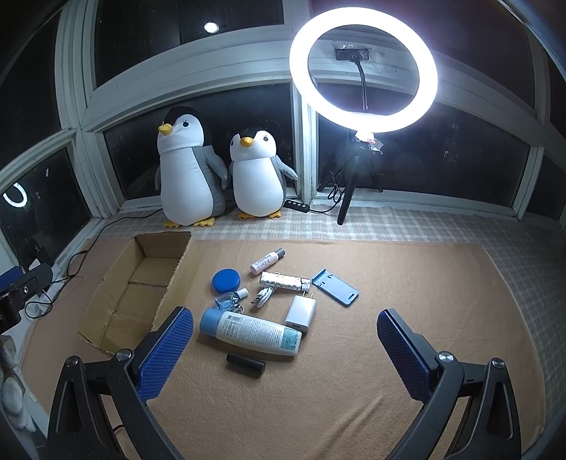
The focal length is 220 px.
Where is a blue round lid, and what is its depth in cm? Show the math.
Position in the image: (225, 280)
Opposite edges: (211, 283), (240, 278)
Size in the image = sqrt((240 - 211)^2 + (283 - 278)^2) = 29 px
Real size ≈ 5.2 cm
Distance = focal length * real size / size in the image = 220 * 5.2 / 29 = 39.4 cm
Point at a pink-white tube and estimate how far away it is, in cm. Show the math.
Position in the image: (266, 261)
Opposite edges: (250, 272), (284, 250)
Size in the image = sqrt((284 - 250)^2 + (272 - 250)^2) = 40 px
Real size ≈ 7.6 cm
Distance = focal length * real size / size in the image = 220 * 7.6 / 40 = 41.8 cm
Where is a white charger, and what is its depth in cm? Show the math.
Position in the image: (301, 313)
Opposite edges: (289, 309), (313, 318)
Size in the image = sqrt((313 - 289)^2 + (318 - 309)^2) = 26 px
Real size ≈ 3.7 cm
Distance = focal length * real size / size in the image = 220 * 3.7 / 26 = 31.3 cm
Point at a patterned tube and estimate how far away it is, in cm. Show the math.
Position in the image: (285, 281)
Opposite edges: (260, 278), (310, 285)
Size in the image = sqrt((310 - 260)^2 + (285 - 278)^2) = 50 px
Real size ≈ 8.2 cm
Distance = focal length * real size / size in the image = 220 * 8.2 / 50 = 36.1 cm
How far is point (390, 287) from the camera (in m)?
0.35
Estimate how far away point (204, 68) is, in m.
0.34
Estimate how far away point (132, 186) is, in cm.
63.1
